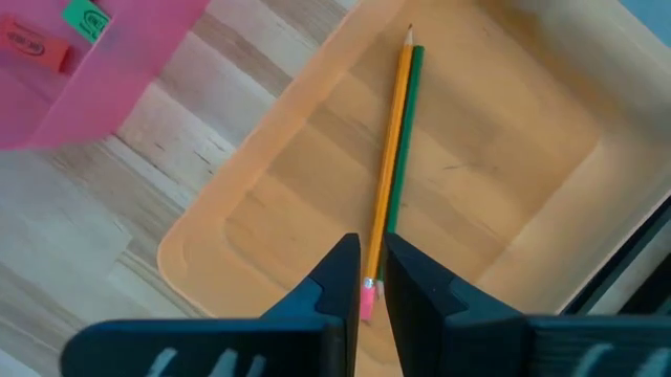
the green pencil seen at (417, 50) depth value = 226 millimetres
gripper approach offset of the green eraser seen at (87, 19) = 147 millimetres
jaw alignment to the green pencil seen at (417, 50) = right by 40 millimetres; up by 63 millimetres
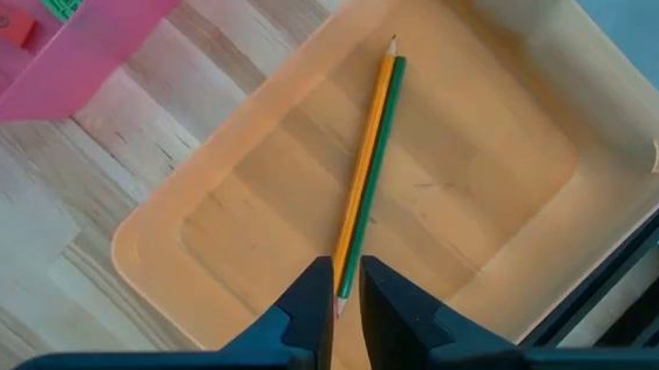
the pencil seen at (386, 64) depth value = 245 millimetres
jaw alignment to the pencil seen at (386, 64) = right by 36 millimetres; up by 56 millimetres
